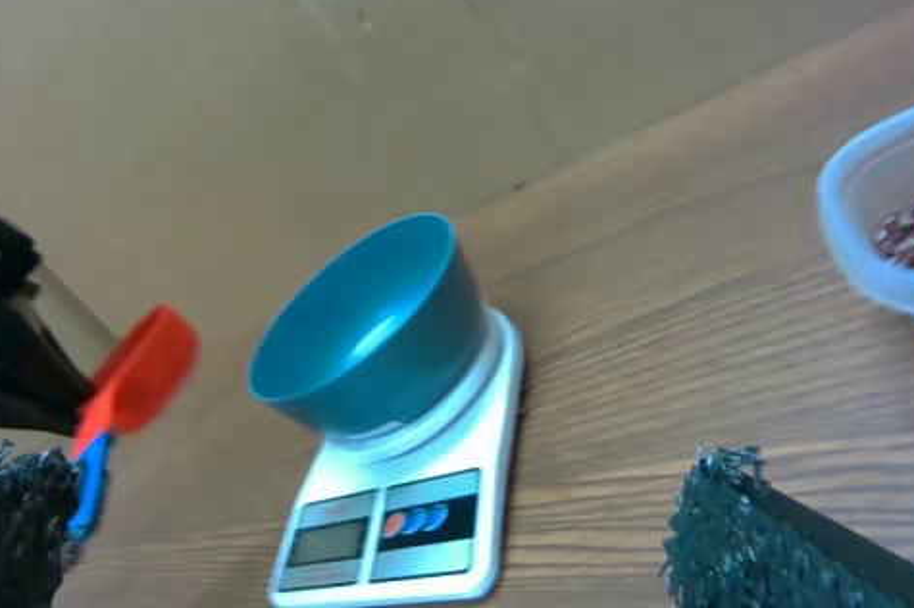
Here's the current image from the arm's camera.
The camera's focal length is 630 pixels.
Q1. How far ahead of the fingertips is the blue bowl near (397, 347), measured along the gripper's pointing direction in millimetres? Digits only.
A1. 214

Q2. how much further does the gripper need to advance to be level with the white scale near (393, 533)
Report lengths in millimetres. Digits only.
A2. 176

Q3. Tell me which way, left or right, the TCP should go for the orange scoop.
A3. left

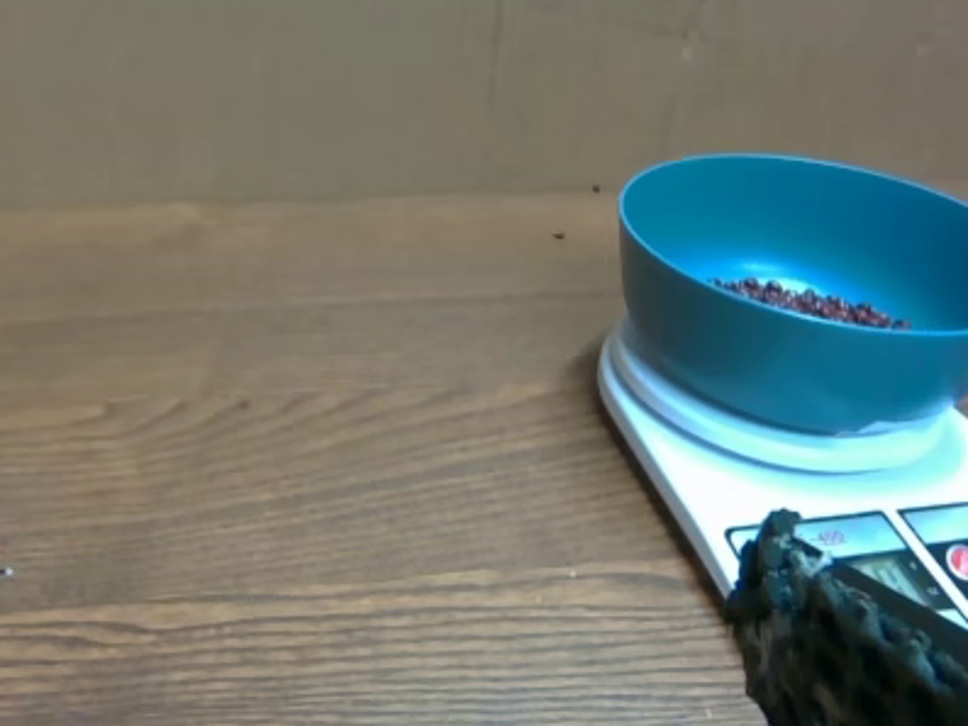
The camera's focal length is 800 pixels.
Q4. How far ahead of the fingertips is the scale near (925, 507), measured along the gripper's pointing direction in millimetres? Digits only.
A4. 167

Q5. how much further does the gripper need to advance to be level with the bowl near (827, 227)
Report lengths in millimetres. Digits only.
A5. 307

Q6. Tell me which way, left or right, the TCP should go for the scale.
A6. right

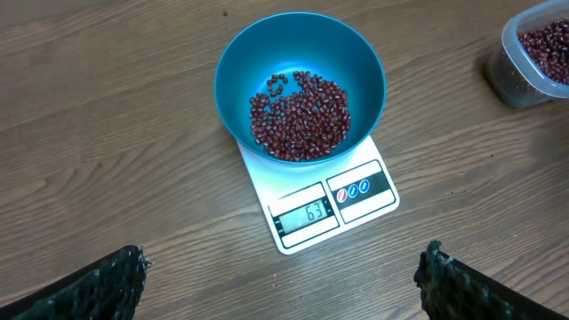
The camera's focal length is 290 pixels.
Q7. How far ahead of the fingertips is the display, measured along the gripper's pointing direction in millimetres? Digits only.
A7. 198

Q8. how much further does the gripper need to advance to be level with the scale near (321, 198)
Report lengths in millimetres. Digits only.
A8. 209

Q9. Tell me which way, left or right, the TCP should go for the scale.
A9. right

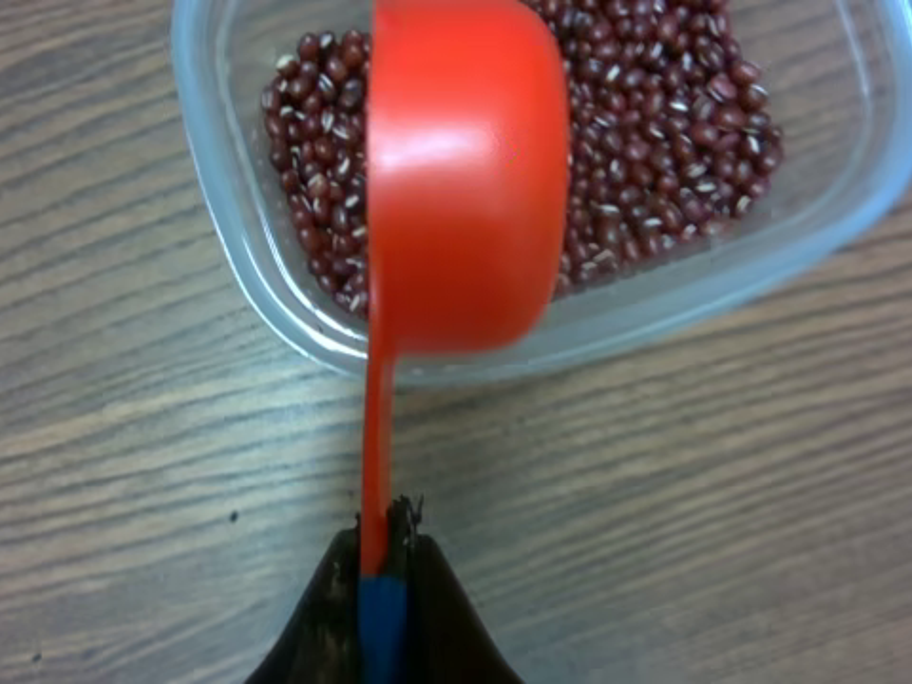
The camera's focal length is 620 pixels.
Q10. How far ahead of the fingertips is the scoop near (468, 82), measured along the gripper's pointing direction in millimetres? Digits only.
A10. 27

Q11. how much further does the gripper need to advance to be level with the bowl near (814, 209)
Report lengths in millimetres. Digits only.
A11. 69

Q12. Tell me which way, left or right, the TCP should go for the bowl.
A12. right

